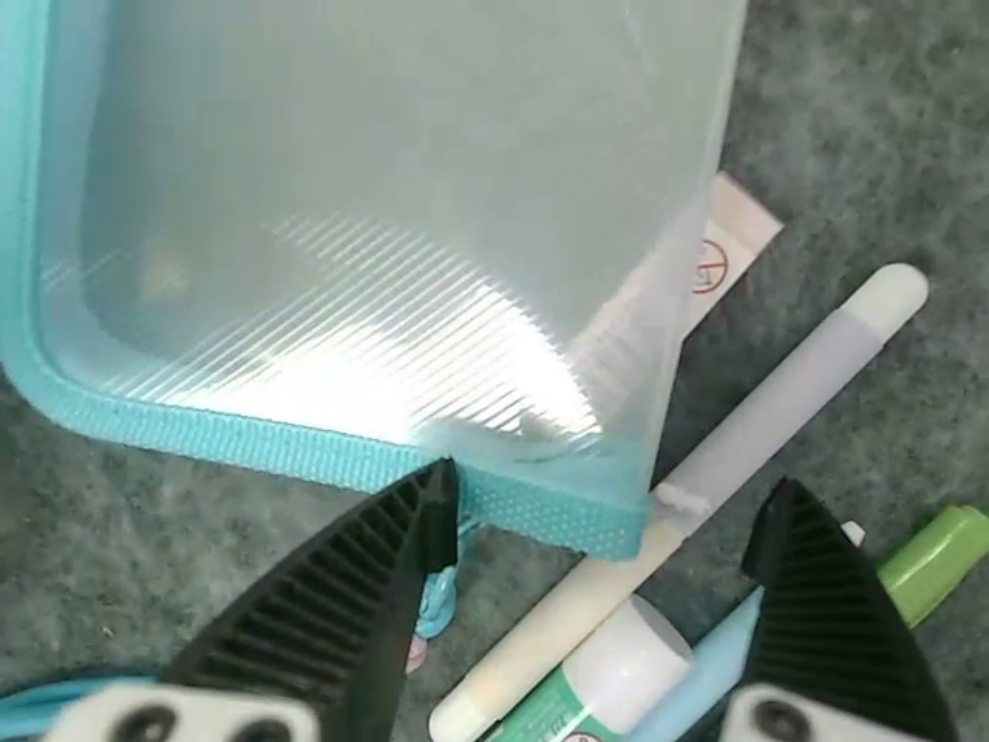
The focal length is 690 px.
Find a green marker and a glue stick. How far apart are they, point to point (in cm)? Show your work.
Green marker: at (927, 565), depth ≈ 15.1 cm
Glue stick: at (620, 674), depth ≈ 14.4 cm
Offset in the image plane ≈ 7.0 cm
Depth offset = 15.1 - 14.4 = 0.7 cm
Straight-line distance = √(offset in the image plane² + depth offset²) = √(7.0² + 0.7²) = 7.0 cm
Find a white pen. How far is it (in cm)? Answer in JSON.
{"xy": [742, 464], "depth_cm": 14.4}
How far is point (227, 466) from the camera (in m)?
0.15
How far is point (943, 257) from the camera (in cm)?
14.6
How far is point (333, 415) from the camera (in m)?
0.15
